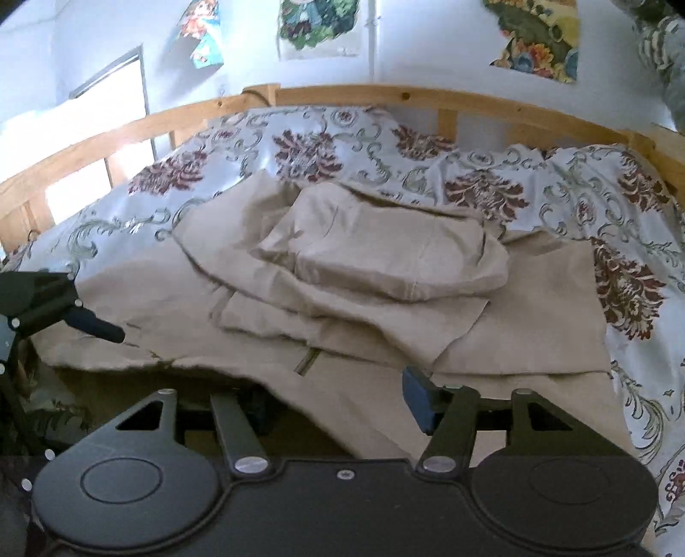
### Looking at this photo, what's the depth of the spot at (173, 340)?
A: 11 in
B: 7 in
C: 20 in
A: 11 in

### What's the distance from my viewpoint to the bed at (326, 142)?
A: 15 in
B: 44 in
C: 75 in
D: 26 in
D: 26 in

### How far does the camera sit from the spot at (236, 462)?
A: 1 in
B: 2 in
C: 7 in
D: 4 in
B: 2 in

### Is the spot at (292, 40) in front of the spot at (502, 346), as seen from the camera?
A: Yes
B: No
B: No

